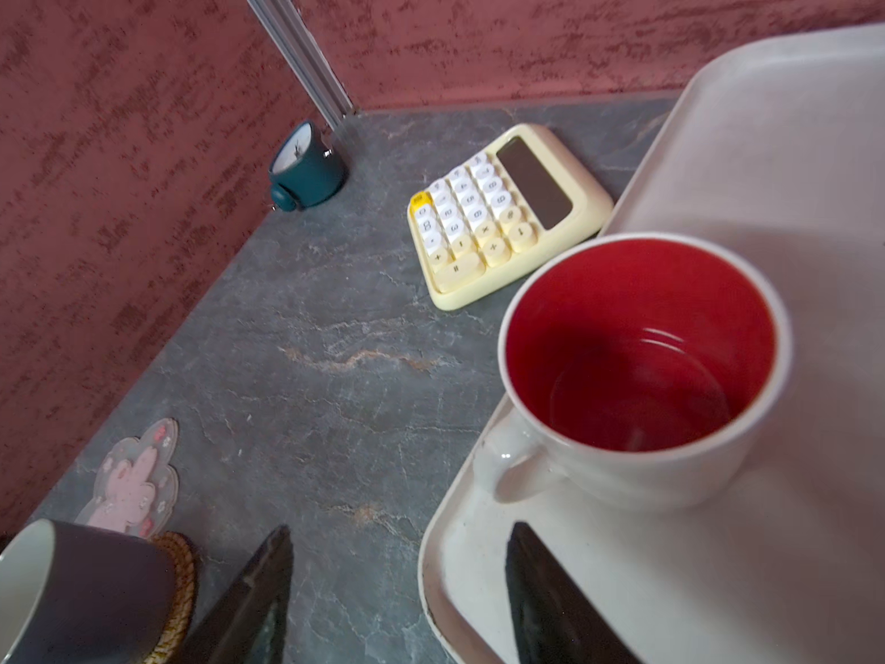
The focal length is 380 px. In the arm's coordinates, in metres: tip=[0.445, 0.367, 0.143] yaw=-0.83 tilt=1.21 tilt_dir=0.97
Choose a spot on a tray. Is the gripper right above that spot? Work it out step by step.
Tray: at (788, 580)
Where the gripper would land: (524, 599)
Error right in the picture: about 0.097 m
Error up in the picture: about 0.001 m
Picture right, in the arm's axes = (cos(yaw), sin(yaw)) = (cos(-0.83), sin(-0.83)) = (0.675, -0.738)
Picture up, in the arm's axes = (-sin(yaw), cos(yaw)) = (0.738, 0.675)
Move = error right * picture right + error up * picture up = 0.097 * (0.675, -0.738) + 0.001 * (0.738, 0.675) = (0.066, -0.071) m
New position = tip + move = (0.445, 0.367) + (0.066, -0.071) = (0.511, 0.296) m
Length of the move = sqrt(0.066^2 + (-0.071)^2) = 0.097 m
Lined up (within 0.02 m)? 0.097 >= 0.02, so no
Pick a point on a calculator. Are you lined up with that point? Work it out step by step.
Calculator: at (520, 202)
Where the gripper would land: (524, 599)
Error right in the picture: about 0.053 m
Error up in the picture: about 0.220 m
Picture right, in the arm's axes = (cos(yaw), sin(yaw)) = (cos(-0.83), sin(-0.83)) = (0.675, -0.738)
Picture up, in the arm's axes = (-sin(yaw), cos(yaw)) = (0.738, 0.675)
Move = error right * picture right + error up * picture up = 0.053 * (0.675, -0.738) + 0.220 * (0.738, 0.675) = (0.198, 0.109) m
New position = tip + move = (0.445, 0.367) + (0.198, 0.109) = (0.643, 0.476) m
Length of the move = sqrt(0.198^2 + 0.109^2) = 0.226 m
Lined up (within 0.02 m)? 0.226 >= 0.02, so no
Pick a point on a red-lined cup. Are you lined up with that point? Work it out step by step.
Red-lined cup: at (645, 332)
Where the gripper would land: (524, 599)
Error right in the picture: about 0.086 m
Error up in the picture: about 0.094 m
Picture right, in the arm's axes = (cos(yaw), sin(yaw)) = (cos(-0.83), sin(-0.83)) = (0.675, -0.738)
Picture up, in the arm's axes = (-sin(yaw), cos(yaw)) = (0.738, 0.675)
Move = error right * picture right + error up * picture up = 0.086 * (0.675, -0.738) + 0.094 * (0.738, 0.675) = (0.127, 0.000) m
New position = tip + move = (0.445, 0.367) + (0.127, 0.000) = (0.572, 0.367) m
Length of the move = sqrt(0.127^2 + 0.000^2) = 0.127 m
Lined up (within 0.02 m)? 0.127 >= 0.02, so no
